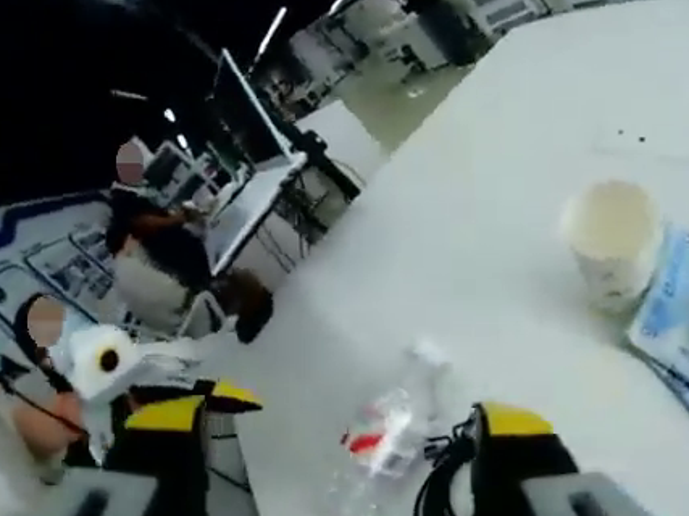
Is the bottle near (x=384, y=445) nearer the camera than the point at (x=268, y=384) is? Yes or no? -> yes
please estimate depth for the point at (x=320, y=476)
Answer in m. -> approx. 0.291 m
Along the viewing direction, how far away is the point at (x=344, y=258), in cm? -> approx. 55.9 cm
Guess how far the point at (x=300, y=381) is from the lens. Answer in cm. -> approx. 42.3 cm
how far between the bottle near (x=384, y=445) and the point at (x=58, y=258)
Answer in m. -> approx. 3.401 m
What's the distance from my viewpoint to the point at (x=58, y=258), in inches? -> approx. 91.1 in
